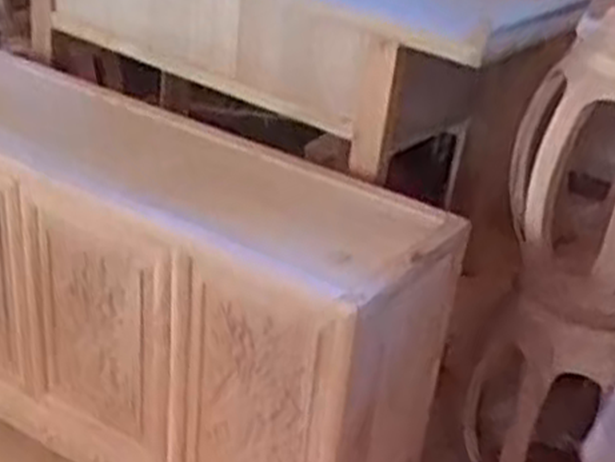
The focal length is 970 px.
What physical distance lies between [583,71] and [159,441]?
876mm

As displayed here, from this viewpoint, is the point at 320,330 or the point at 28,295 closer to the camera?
the point at 320,330

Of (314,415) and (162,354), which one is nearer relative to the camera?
(314,415)

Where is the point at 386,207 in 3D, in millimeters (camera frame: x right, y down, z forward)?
(112, -32, 1384)

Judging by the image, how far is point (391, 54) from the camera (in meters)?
1.451

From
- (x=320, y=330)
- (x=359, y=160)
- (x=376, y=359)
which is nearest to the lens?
(x=320, y=330)

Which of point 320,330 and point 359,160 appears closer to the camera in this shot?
point 320,330

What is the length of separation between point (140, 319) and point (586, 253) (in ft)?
2.283

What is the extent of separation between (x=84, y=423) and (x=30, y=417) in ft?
0.424

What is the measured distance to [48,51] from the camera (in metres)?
1.764

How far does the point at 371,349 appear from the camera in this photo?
133.9 cm

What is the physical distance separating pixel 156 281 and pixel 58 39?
552 mm

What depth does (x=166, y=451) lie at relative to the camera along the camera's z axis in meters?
1.576

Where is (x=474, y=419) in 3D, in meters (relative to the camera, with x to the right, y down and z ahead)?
(0.309, 0.349, 1.764)

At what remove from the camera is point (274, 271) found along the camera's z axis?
1258 mm

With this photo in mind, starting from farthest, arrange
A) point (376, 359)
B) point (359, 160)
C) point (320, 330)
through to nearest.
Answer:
point (359, 160), point (376, 359), point (320, 330)

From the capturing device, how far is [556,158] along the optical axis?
144.4cm

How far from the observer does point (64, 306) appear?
58.92 inches

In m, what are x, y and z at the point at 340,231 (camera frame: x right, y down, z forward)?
(0.046, 0.002, 1.343)

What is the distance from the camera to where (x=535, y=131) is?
5.032 ft

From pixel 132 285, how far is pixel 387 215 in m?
0.395

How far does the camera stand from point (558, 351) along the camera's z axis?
5.016 feet

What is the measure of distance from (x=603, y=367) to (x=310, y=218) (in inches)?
22.27
